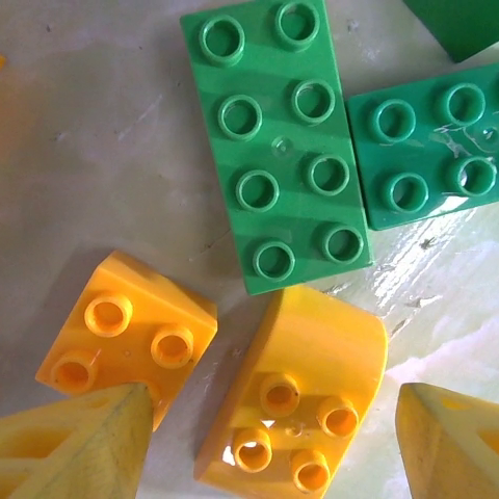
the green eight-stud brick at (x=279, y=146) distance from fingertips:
5 cm
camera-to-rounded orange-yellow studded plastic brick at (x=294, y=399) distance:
10 cm
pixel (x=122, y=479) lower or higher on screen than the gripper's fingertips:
lower
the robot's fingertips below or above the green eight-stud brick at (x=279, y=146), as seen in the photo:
below
